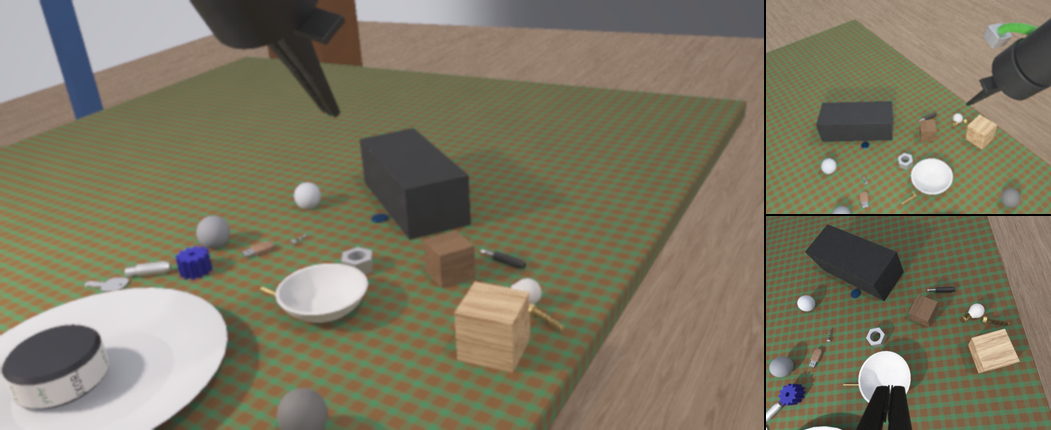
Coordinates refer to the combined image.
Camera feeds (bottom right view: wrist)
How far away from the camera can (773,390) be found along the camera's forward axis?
0.378m

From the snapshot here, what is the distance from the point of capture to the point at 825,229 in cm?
40.5

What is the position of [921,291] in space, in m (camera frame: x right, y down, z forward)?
(0.026, -0.066, 0.391)

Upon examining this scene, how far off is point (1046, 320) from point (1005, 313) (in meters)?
1.006

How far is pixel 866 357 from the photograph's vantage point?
365 millimetres

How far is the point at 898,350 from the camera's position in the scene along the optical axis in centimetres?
35.9

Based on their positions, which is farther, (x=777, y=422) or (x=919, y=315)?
(x=777, y=422)

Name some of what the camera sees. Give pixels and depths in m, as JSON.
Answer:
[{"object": "bulb", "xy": [974, 311], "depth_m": 0.333}, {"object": "cube", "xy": [992, 351], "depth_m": 0.279}, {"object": "bowl", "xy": [883, 373], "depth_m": 0.345}, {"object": "plug", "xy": [943, 289], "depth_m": 0.372}, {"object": "nut", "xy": [872, 335], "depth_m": 0.369}, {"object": "hex key", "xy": [850, 384], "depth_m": 0.351}]

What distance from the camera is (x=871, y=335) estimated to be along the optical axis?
0.365m

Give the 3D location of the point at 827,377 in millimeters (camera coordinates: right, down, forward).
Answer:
(-157, 105, 366)

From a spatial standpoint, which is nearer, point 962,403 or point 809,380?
point 962,403

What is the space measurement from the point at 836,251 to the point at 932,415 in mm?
355

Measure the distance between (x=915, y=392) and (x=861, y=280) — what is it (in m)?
0.222

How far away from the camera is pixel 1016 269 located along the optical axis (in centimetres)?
125.5

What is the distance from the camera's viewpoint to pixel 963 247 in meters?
0.407

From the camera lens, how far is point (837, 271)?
394 mm

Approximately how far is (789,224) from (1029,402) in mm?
705
